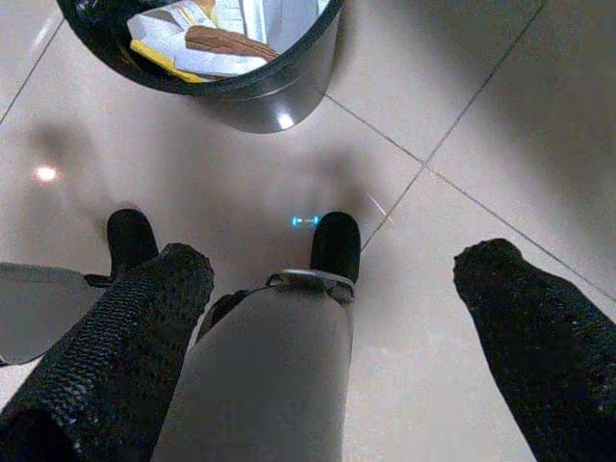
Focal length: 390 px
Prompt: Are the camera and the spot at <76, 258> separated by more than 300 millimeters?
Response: Yes

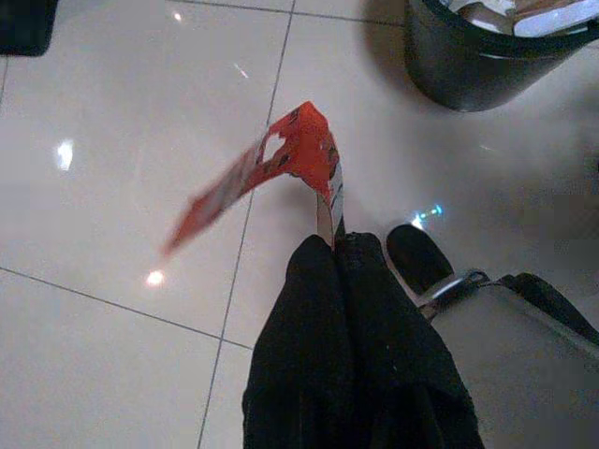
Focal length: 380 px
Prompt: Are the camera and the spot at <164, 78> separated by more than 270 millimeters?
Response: Yes

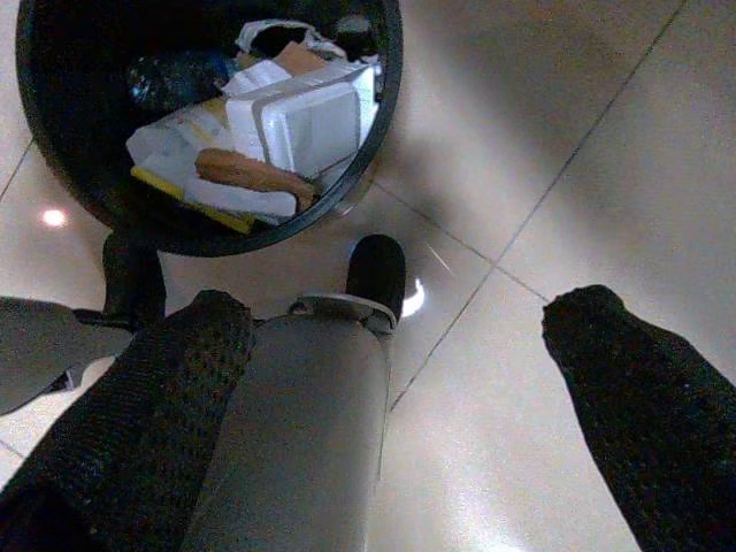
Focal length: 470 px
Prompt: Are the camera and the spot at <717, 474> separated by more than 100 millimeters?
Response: No

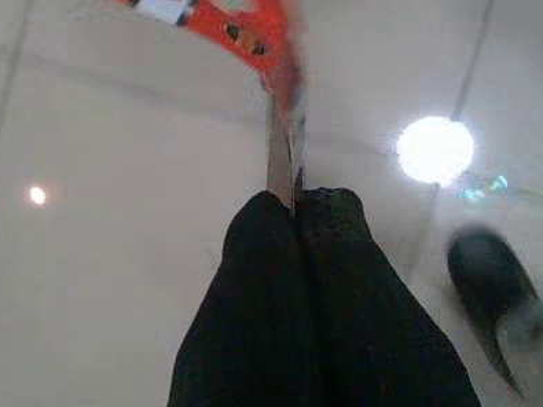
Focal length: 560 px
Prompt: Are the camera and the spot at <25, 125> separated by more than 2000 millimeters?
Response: No

